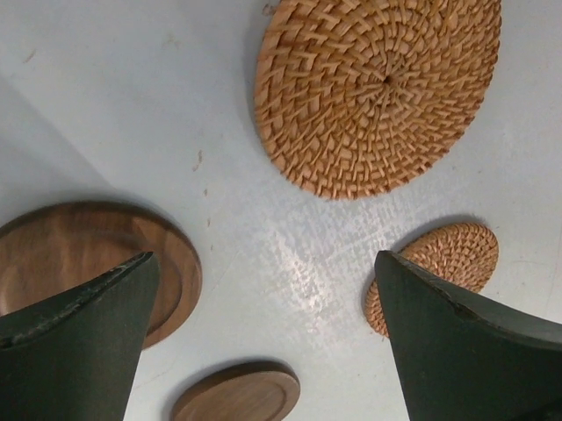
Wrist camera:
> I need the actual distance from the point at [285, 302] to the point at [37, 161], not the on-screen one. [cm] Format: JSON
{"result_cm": 14.0}
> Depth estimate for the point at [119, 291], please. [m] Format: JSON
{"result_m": 0.108}
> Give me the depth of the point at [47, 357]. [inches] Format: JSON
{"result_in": 2.9}
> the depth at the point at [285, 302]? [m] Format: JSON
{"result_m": 0.212}
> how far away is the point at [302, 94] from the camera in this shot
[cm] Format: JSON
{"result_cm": 13.8}
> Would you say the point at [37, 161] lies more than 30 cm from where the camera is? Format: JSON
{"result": false}
